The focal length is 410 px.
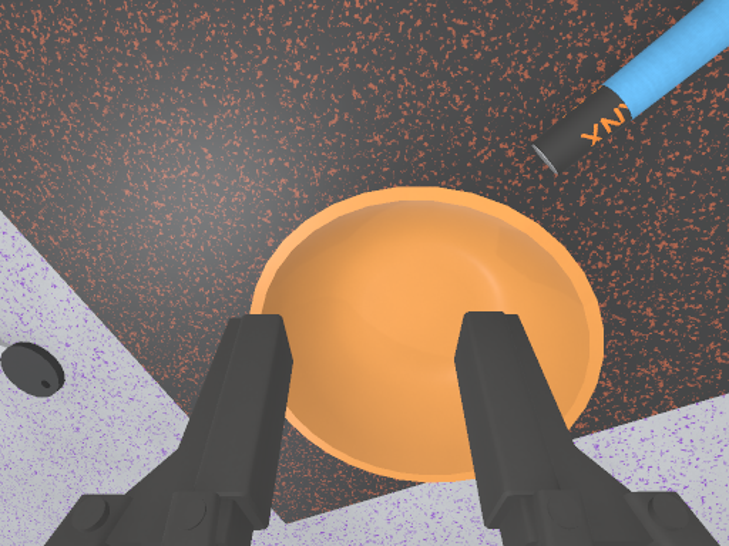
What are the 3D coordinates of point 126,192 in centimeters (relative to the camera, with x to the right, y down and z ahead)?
(-7.4, -2.5, 12.8)

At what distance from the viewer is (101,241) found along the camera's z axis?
5.40 inches

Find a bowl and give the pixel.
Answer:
(403, 320)

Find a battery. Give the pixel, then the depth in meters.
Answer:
(637, 86), 0.087 meters

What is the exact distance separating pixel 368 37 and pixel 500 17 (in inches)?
1.22

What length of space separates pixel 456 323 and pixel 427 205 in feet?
0.15

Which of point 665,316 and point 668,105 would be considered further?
point 665,316

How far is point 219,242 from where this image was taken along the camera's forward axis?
0.427 ft

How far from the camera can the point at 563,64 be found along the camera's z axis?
9.6 centimetres

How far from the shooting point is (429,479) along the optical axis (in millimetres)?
121

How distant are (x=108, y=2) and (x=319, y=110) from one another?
0.199 ft

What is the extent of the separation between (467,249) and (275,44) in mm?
73

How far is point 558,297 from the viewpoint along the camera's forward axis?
100mm

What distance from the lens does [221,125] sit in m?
0.12

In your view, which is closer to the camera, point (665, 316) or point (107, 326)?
point (665, 316)

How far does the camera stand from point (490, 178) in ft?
0.36

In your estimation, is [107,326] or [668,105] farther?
[107,326]

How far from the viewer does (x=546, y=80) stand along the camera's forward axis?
9.8 cm

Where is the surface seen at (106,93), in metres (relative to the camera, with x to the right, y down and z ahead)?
(-0.073, -0.051, 0.116)
